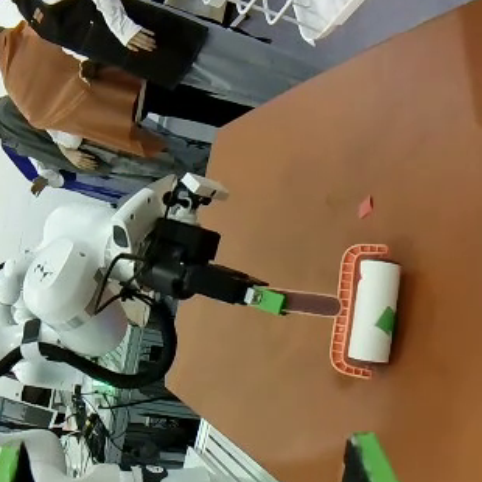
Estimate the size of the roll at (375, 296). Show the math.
Physical size ≈ 10.4 cm
Opposite edges: (366, 361), (381, 261)
Apparent size = √((381 − 366)² + (361 − 261)²) = 101 px
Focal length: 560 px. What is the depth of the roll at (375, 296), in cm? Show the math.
Depth = focal length × physical size ÷ apparent size = 560 × 10.4 ÷ 101 = 57.7 cm
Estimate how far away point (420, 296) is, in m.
0.560
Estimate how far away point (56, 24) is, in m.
1.614
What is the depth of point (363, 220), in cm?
70.1
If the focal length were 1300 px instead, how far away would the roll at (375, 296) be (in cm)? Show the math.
Depth = focal length × physical size ÷ apparent size = 1300 × 10.4 ÷ 101 = 133.9 cm
